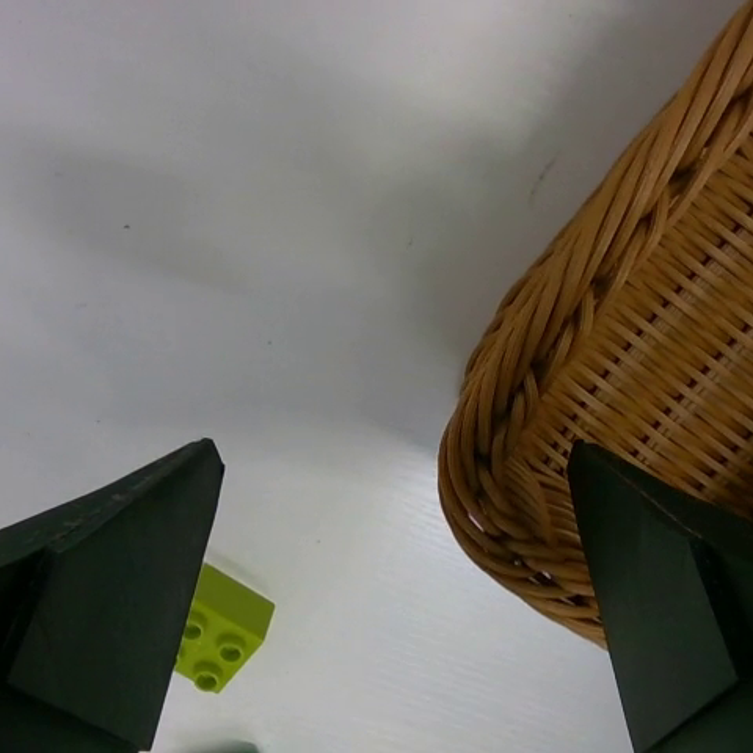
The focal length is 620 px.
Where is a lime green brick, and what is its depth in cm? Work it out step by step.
Position in the image: (231, 615)
Opposite edges: (206, 691), (239, 583)
Size in the image = √((239 - 206)² + (691 - 583)²) = 113 px
True size ≈ 3.9 cm
Distance from the camera = focal length · true size / size in the image = 620 · 3.9 / 113 = 21.4 cm
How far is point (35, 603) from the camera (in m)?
0.08
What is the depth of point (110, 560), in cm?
9.7
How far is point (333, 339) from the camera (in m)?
0.19
